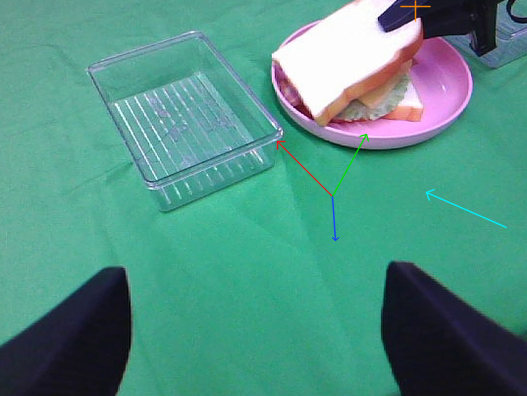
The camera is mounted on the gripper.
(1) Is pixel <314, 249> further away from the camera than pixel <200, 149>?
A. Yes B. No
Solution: B
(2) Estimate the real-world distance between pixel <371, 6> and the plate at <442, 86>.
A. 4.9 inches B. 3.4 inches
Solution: A
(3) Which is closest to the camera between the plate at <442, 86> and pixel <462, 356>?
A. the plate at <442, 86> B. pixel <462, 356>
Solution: B
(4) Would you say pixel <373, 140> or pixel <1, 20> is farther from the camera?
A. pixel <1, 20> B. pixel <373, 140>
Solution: A
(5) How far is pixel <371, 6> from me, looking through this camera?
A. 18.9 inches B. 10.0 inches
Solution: A
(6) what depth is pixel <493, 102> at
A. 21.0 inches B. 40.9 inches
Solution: A
